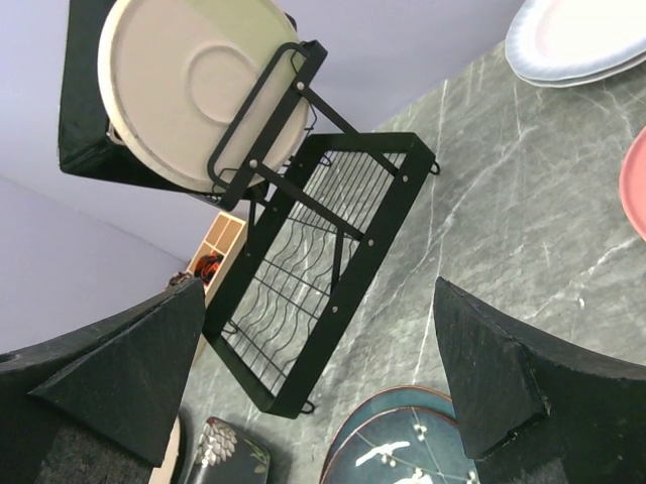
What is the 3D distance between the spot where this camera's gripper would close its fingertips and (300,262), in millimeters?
507

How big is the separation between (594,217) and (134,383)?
41.5 cm

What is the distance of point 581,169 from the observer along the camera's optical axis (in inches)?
16.04

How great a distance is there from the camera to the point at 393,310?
50.0 cm

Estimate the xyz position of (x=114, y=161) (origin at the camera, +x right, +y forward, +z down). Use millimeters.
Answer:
(-198, 361, -72)

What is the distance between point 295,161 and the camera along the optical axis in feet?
2.39

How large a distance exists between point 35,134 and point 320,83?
1.906ft

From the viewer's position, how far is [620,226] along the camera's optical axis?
1.171 feet

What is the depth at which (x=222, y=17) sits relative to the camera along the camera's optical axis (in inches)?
14.45

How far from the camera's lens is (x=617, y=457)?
0.184 ft

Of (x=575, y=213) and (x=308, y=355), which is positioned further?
(x=308, y=355)

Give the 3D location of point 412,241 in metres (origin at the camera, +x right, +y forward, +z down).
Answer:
(0.109, 0.530, 0.002)

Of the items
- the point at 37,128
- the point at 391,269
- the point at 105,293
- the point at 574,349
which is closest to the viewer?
the point at 574,349

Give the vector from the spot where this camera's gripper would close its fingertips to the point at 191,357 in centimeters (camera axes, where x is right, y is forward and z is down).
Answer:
(-4.2, -1.4, 2.2)

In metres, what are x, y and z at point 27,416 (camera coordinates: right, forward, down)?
(-0.050, 0.065, 0.029)

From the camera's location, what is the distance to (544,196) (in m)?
0.42

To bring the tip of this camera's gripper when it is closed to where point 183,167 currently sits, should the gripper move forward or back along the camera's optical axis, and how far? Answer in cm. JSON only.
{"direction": "forward", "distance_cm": 22.9}

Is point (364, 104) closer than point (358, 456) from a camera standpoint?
No

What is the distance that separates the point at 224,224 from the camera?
0.89 metres

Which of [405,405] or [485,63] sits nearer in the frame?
[405,405]

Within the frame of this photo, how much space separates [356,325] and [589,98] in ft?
1.26

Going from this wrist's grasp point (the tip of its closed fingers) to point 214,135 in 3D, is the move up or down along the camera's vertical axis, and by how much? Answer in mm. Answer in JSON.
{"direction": "up", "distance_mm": 121}

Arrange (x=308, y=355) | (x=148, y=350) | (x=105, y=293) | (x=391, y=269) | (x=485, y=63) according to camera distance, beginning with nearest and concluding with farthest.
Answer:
(x=148, y=350)
(x=308, y=355)
(x=391, y=269)
(x=485, y=63)
(x=105, y=293)

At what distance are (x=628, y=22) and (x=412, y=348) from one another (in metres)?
0.42

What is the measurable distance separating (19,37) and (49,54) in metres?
0.04

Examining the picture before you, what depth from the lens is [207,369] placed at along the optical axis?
75.4 cm

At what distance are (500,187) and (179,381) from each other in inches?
17.28
